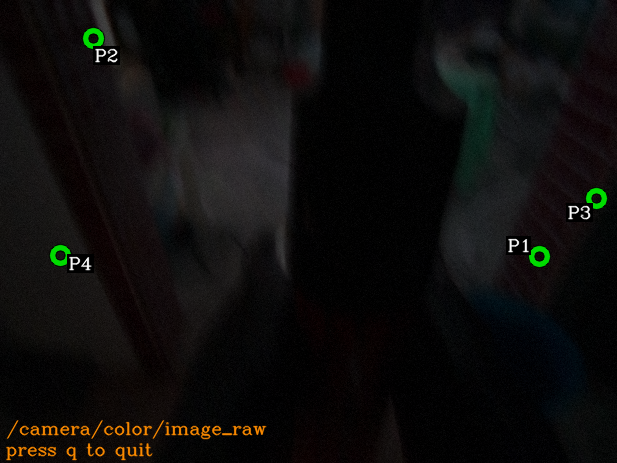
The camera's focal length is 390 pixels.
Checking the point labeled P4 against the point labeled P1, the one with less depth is the point labeled P4.
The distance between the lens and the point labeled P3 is 70.7 cm.
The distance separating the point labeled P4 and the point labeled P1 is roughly 97.5 cm.
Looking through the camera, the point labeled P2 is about 63.2 cm away.
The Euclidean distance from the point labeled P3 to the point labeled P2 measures 90.5 cm.
